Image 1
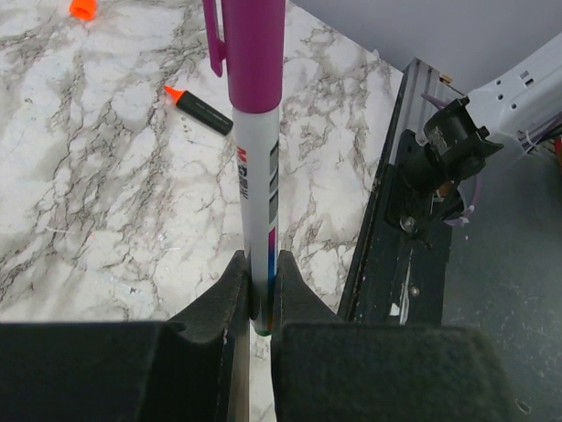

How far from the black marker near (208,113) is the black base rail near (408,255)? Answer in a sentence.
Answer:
The distance of the black base rail near (408,255) from the black marker near (208,113) is about 32.9 cm.
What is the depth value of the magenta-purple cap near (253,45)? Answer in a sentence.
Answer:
Relative to the camera, the magenta-purple cap near (253,45) sits at a depth of 6.3 cm.
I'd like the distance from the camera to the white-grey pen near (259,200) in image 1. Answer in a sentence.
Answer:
The picture puts the white-grey pen near (259,200) in image 1 at a depth of 9.1 cm.
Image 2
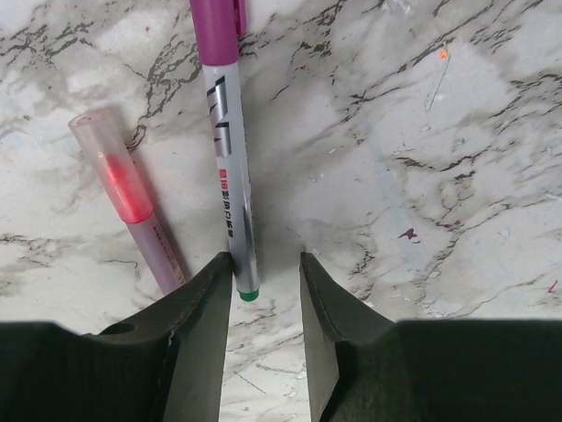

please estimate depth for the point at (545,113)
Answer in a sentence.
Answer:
By my estimate, the point at (545,113) is 11.3 cm from the camera.
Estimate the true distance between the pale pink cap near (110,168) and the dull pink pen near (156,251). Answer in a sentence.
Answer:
The straight-line distance between the pale pink cap near (110,168) and the dull pink pen near (156,251) is 3.8 cm.
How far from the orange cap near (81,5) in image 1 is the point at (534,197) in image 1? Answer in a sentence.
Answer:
The orange cap near (81,5) in image 1 lies at a distance from the point at (534,197) in image 1 of about 80.0 cm.
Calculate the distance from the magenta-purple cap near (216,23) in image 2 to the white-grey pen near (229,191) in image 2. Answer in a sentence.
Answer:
A straight line from the magenta-purple cap near (216,23) in image 2 to the white-grey pen near (229,191) in image 2 would be 5.2 cm long.
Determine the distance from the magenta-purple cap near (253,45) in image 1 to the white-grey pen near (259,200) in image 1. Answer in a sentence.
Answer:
The estimated distance from the white-grey pen near (259,200) in image 1 to the magenta-purple cap near (253,45) in image 1 is 3.9 cm.
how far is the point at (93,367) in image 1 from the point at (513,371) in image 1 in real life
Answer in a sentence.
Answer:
The straight-line distance between the point at (513,371) in image 1 and the point at (93,367) in image 1 is 58.4 cm.
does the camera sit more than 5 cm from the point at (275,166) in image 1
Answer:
yes
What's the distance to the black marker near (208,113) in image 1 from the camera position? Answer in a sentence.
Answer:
From where the picture was taken, the black marker near (208,113) in image 1 is about 46.0 cm away.
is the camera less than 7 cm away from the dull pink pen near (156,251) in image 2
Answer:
no
